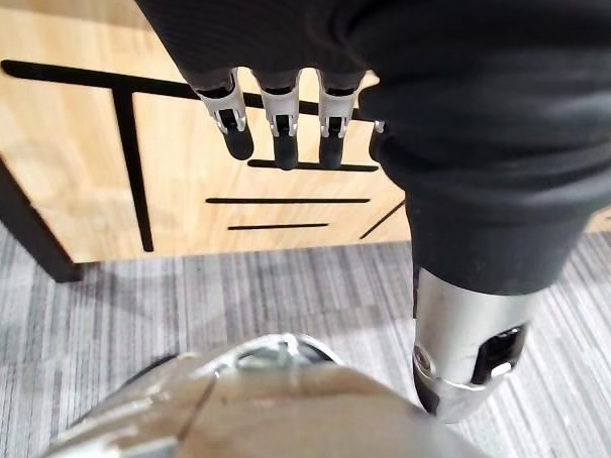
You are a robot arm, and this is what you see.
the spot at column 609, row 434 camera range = 87cm
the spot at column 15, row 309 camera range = 65cm
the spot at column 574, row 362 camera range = 94cm
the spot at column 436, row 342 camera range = 8cm
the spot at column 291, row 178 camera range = 52cm
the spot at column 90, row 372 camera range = 64cm
